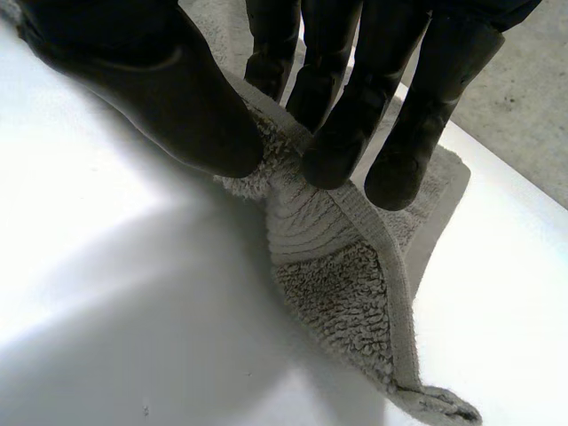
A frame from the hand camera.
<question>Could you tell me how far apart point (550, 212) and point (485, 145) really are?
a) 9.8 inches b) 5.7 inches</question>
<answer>b</answer>
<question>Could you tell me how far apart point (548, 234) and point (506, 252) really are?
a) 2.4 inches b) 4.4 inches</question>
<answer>b</answer>
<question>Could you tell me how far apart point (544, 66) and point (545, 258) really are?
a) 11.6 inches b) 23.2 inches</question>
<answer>a</answer>
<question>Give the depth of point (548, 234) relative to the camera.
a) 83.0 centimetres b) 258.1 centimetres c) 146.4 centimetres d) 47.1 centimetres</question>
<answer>d</answer>
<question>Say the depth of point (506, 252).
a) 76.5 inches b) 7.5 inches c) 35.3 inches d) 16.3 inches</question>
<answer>d</answer>
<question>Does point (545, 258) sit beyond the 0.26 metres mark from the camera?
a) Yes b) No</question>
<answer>a</answer>
